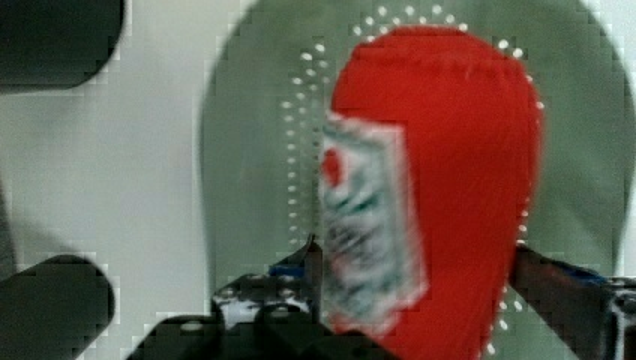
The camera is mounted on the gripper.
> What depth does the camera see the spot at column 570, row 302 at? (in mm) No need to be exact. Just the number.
139
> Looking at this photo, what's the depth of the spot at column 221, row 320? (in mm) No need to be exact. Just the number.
105
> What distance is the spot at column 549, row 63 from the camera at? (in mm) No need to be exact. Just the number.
197
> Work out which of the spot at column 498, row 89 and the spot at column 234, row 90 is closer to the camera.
spot at column 498, row 89
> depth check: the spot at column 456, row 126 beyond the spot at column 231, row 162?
Nope
